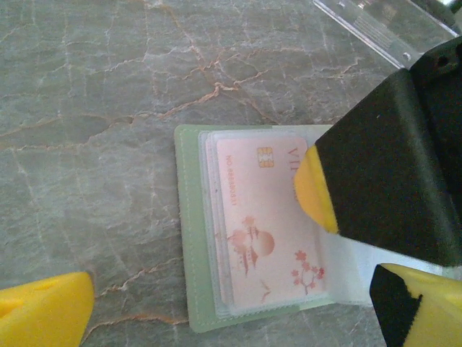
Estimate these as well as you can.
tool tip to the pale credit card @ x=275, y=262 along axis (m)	0.043
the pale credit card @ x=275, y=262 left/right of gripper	right
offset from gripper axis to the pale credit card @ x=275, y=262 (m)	right by 0.023, down by 0.033
